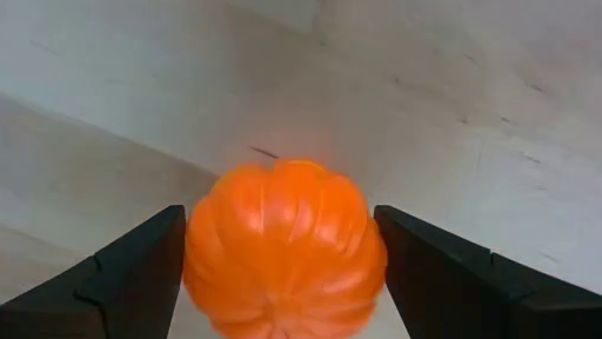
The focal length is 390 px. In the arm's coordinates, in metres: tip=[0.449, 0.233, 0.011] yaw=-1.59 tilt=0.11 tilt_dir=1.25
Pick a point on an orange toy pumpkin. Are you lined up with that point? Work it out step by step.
Orange toy pumpkin: pixel (285, 254)
Where the gripper would land: (290, 222)
Offset right in the image ≈ -0.001 m
Offset up in the image ≈ 0.004 m
Image right, in the arm's axes = (cos(yaw), sin(yaw)) = (cos(-1.59), sin(-1.59)) = (-0.019, -1.000)
Image up, in the arm's axes = (-sin(yaw), cos(yaw)) = (1.000, -0.019)
Move = offset right × image right + offset up × image up = -0.001 × (-0.019, -1.000) + 0.004 × (1.000, -0.019) = (0.004, 0.001) m
Target = tip + move = (0.449, 0.233) + (0.004, 0.001) = (0.453, 0.234) m
Distance to move = √(0.004² + 0.001²) = 0.004 m
Lined up (within 0.02 m)? 0.004 < 0.02, so yes
